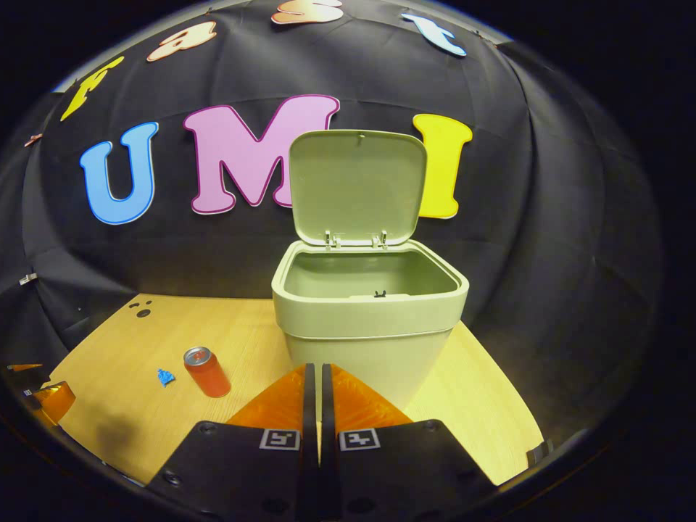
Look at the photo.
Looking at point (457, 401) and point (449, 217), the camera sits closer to point (457, 401).
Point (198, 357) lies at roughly 178 mm from the camera.
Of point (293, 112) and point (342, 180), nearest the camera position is point (342, 180).
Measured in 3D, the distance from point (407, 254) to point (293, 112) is 256 mm.
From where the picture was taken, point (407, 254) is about 212 mm away.
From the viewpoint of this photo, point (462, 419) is 173 mm away.
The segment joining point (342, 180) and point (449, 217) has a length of 224 mm.
